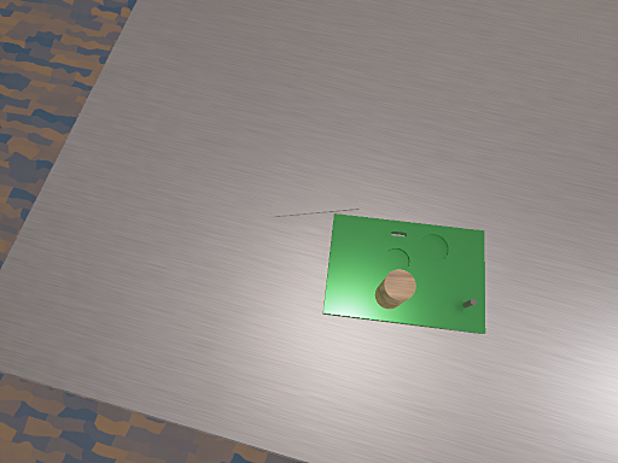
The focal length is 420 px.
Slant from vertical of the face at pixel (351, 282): 90 deg
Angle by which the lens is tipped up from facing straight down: 18 deg
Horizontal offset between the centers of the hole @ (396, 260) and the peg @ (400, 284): 4 centimeters
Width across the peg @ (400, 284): 3 centimeters
